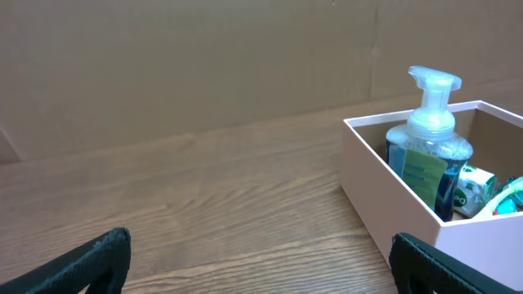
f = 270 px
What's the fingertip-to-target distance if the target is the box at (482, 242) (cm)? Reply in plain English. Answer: roughly 18.5 cm
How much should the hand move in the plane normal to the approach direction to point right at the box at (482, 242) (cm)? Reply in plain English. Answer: Move 15.7 cm to the right and 7.0 cm down.
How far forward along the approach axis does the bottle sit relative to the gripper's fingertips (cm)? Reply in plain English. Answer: The bottle: 16.5 cm.
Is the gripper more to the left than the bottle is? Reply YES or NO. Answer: YES
